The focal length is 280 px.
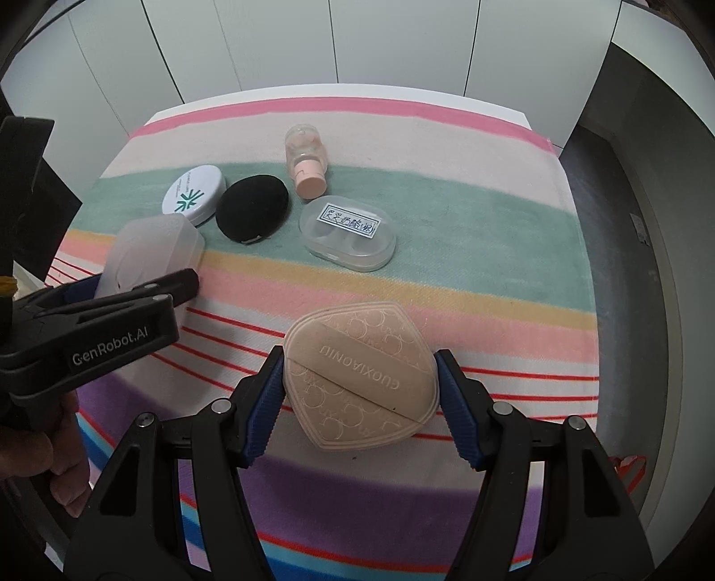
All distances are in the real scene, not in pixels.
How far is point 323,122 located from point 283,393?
22.5 centimetres

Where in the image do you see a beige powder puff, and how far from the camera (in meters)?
(360,373), 0.105 meters

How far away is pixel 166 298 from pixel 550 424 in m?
0.148

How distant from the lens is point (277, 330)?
14.2 centimetres

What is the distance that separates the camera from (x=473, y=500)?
3.86 inches

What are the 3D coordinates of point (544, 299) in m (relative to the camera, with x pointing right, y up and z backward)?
(0.114, -0.011, -0.141)

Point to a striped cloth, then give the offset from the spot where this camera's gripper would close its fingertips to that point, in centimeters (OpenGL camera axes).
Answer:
(492, 268), offset (7.9, 4.4, -2.2)

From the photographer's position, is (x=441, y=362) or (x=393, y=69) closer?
(x=441, y=362)

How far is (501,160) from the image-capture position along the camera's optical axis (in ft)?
0.631

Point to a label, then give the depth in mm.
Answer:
[348,221], 154 mm

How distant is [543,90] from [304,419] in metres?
1.074

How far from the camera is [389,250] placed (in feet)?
0.518

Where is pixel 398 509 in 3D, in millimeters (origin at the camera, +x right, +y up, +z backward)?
(19, -112, -100)

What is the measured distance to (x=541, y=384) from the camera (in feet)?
0.396

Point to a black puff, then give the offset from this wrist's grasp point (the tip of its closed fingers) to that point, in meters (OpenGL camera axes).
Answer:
(253, 208), offset (-0.071, 0.085, -0.040)

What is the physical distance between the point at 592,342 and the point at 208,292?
0.248 metres

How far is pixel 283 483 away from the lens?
108 mm

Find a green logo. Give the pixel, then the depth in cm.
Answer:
[195,195], 17.1 cm

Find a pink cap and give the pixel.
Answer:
(307, 165)

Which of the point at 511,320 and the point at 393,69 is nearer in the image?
the point at 511,320

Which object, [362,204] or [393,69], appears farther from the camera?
[393,69]

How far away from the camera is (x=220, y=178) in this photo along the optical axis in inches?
6.96

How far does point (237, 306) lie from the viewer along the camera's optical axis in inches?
5.86
